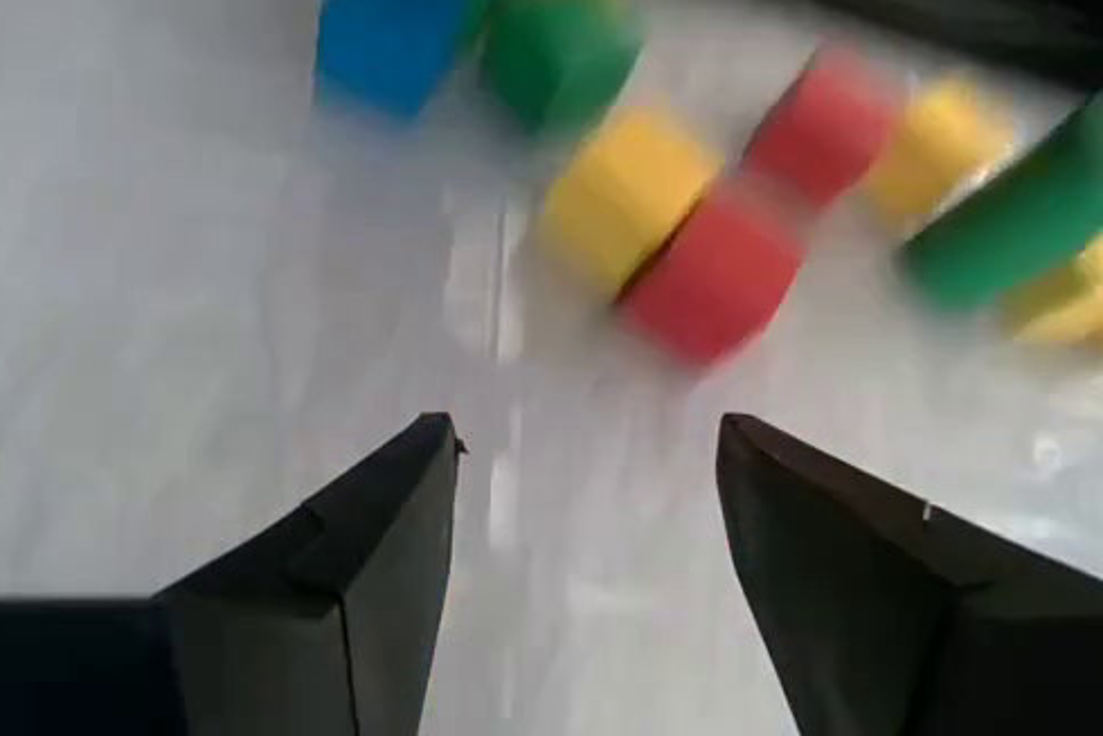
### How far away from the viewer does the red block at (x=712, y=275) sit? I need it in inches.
6.7

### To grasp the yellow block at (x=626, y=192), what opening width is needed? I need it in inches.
1.2

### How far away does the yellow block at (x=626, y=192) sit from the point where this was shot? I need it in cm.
17.2

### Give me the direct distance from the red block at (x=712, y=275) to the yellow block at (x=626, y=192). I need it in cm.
2.8

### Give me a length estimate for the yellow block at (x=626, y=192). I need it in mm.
45

